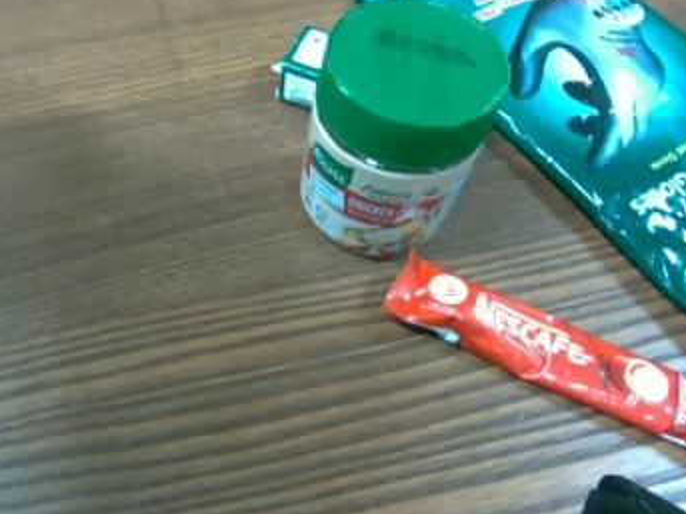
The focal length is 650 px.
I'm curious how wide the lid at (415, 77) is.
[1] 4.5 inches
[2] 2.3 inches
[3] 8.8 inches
[2]

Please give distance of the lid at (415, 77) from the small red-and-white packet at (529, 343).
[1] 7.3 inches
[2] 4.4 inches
[2]

